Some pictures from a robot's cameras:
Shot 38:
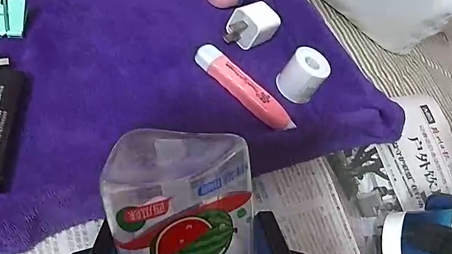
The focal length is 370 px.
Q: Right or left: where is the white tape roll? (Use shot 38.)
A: right
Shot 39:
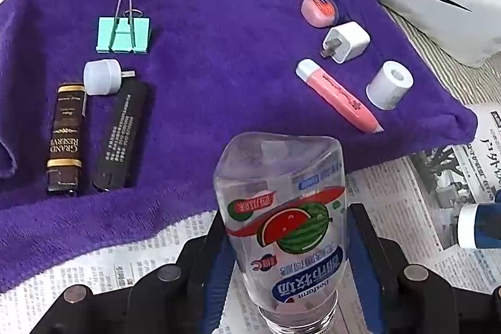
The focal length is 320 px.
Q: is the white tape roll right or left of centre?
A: right
